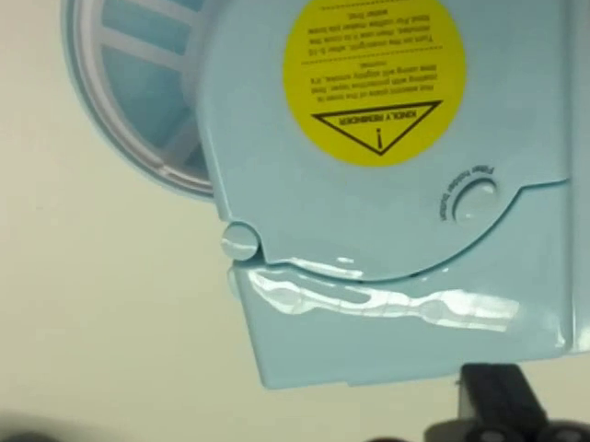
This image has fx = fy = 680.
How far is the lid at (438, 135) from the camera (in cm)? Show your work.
Real size ≈ 13.5 cm
Endpoints: (202, 135), (567, 135)
Size in the image = 567 - 202 = 365 px
Depth = focal length × real size / size in the image = 680 × 13.5 / 365 = 25.2 cm
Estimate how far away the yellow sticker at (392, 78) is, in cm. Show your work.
Real size ≈ 6.4 cm
Endpoints: (283, 78), (465, 78)
Size in the image = 465 - 283 = 182 px
Depth = focal length × real size / size in the image = 680 × 6.4 / 182 = 23.9 cm
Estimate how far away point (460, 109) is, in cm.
24.2
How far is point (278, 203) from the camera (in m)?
0.26
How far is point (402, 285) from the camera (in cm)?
27.5
